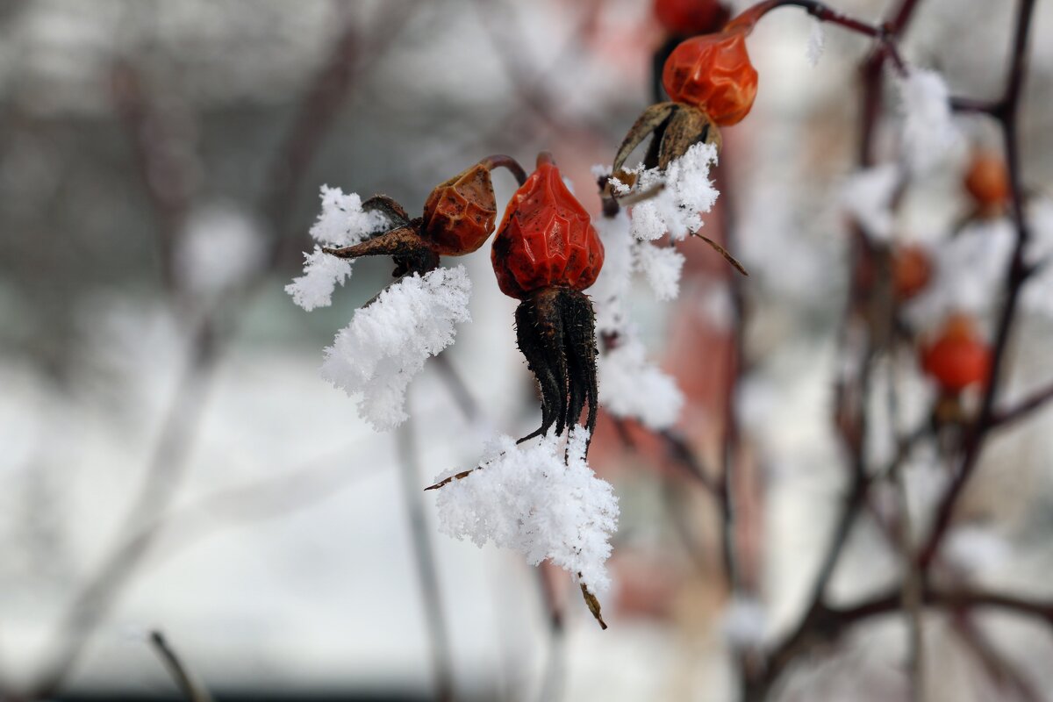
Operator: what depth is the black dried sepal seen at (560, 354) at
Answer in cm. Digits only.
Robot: 12.3
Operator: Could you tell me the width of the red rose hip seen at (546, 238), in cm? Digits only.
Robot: 1.0
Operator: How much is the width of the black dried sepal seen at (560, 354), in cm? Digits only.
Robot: 0.7
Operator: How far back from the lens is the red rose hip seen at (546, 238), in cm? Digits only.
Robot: 12.3
